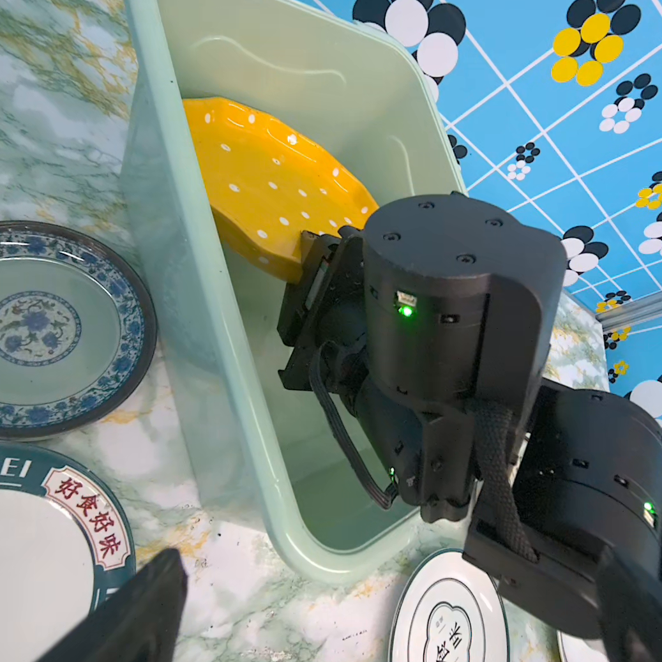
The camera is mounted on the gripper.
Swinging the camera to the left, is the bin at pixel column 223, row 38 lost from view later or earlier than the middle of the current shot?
Later
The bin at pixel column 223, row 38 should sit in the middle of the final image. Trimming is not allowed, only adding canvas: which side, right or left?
Left
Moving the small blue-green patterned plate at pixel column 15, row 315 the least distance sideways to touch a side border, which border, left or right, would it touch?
Left
